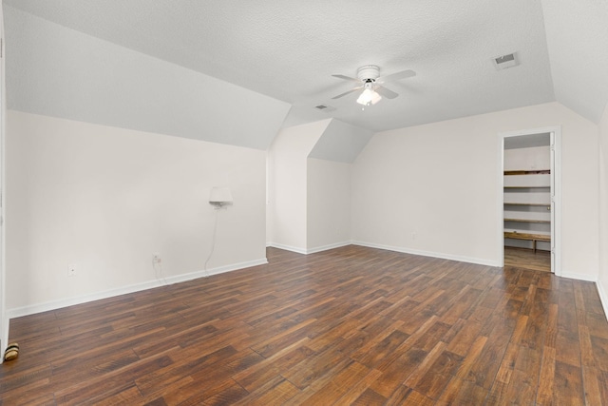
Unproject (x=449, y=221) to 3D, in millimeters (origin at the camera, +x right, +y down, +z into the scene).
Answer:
(2834, 351, 5309)

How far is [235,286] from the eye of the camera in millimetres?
3711

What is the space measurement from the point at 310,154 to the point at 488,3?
3.95 metres

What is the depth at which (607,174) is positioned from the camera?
116 inches

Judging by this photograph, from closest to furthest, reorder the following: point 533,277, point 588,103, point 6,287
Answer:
point 6,287, point 588,103, point 533,277

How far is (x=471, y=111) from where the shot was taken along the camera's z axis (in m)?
4.72

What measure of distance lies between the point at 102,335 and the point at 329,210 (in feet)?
15.4

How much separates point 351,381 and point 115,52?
354 cm

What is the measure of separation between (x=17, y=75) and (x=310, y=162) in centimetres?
437

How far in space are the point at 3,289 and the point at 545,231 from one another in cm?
860

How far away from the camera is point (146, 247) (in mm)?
3596

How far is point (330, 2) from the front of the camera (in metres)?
2.03

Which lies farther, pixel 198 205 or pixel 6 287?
pixel 198 205

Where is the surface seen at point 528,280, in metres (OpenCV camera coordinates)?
(3.28, 1.12, 3.99)

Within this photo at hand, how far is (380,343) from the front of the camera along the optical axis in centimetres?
229

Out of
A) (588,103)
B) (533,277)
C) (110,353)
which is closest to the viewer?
(110,353)

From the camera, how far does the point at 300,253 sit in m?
5.87

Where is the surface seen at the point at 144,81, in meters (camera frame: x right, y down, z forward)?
(-1.78, -1.36, 3.05)

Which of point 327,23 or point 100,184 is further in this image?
point 100,184

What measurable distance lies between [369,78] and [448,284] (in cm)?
294

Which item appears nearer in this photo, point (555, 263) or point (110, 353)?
point (110, 353)

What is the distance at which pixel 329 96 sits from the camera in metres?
4.05

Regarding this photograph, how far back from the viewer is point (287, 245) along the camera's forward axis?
20.5 ft
